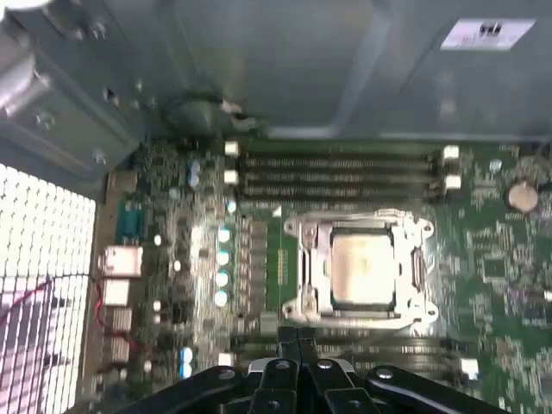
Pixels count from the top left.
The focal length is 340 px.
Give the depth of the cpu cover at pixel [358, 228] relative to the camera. 23.1 cm
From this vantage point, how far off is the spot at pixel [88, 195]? 19.3 cm
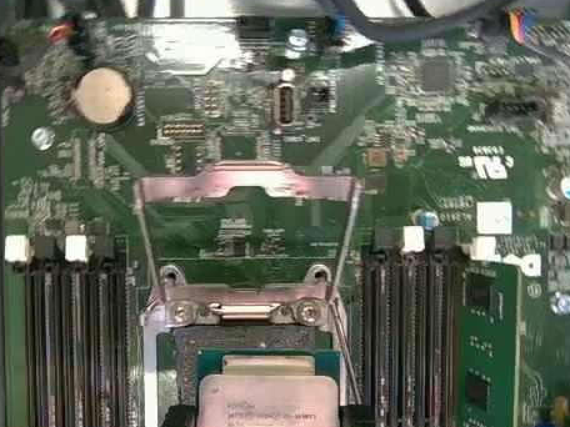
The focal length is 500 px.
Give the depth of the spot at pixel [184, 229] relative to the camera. 18.2 cm
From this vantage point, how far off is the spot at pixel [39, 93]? 17.8 cm
